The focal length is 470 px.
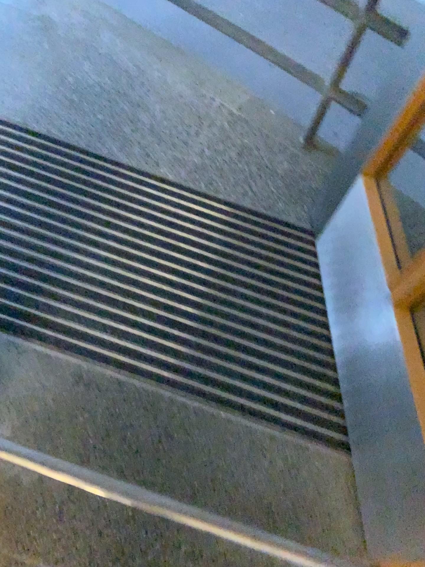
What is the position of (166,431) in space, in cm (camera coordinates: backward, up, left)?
(-111, -36, 11)

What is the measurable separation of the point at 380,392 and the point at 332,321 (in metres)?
0.34

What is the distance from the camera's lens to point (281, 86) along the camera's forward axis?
331 cm

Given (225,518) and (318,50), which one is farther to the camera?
(318,50)

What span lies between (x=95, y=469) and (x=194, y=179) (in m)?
0.91

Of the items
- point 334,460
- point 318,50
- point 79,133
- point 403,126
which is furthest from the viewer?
point 318,50

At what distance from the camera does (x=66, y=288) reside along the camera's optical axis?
49.7 inches

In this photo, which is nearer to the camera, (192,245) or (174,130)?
(192,245)

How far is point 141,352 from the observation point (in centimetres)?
120

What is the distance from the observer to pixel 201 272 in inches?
53.5

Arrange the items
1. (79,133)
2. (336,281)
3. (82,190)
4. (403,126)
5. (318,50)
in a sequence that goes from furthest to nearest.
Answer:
(318,50)
(79,133)
(82,190)
(336,281)
(403,126)

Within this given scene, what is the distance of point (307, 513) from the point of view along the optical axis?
1082 mm

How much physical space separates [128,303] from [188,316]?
0.16 meters

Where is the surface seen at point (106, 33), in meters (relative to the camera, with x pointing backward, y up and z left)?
(-1.83, 0.95, 0.41)

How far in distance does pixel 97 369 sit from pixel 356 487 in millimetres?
677

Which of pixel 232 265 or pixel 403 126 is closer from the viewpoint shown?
pixel 403 126

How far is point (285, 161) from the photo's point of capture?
5.40 feet

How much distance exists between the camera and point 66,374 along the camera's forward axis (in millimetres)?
1140

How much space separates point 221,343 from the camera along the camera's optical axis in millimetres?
1256

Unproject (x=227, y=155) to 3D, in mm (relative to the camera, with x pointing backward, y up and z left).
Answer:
(-1613, 419, -56)

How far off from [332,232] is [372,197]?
0.26m

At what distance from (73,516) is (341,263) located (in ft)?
2.91

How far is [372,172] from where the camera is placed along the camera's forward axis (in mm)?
1156
